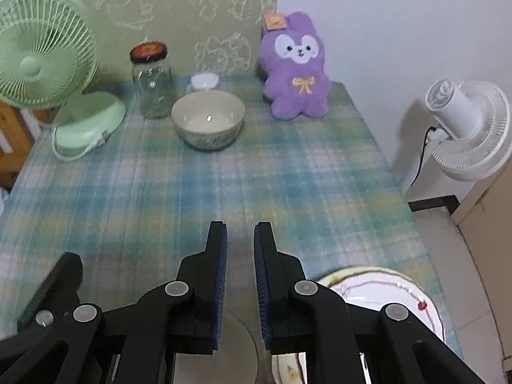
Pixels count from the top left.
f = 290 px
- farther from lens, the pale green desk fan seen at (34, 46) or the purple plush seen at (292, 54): The purple plush
